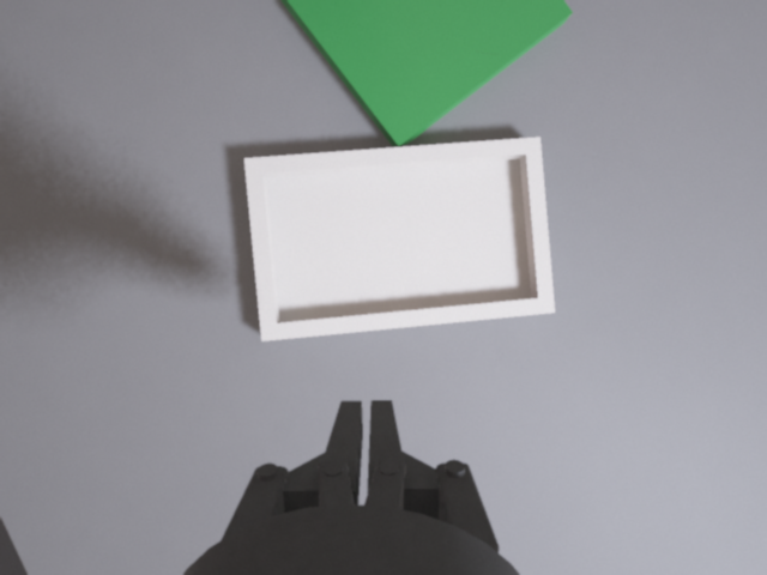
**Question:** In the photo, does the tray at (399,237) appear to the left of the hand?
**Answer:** nope

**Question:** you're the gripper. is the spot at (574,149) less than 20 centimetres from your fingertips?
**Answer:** yep

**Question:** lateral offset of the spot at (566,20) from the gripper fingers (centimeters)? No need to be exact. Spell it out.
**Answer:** right by nine centimetres

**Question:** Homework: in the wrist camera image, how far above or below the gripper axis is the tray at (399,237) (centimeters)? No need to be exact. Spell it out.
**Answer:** up by four centimetres

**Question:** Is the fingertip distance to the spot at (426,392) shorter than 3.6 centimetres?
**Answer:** nope

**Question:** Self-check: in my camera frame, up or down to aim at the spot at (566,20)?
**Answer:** up

